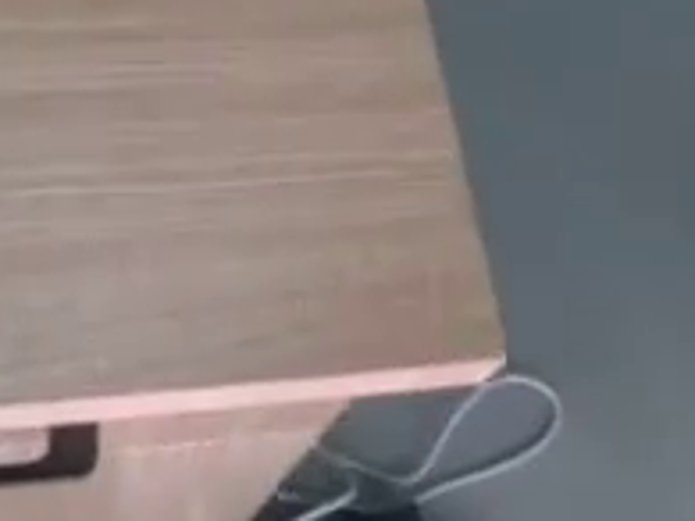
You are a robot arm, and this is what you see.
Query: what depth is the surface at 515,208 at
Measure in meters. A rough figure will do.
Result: about 1.26 meters
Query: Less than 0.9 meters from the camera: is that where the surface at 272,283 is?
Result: yes
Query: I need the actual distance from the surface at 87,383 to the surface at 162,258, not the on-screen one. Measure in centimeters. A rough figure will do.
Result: about 5 centimeters
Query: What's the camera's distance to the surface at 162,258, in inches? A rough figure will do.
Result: about 16 inches
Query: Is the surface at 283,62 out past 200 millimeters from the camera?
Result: yes
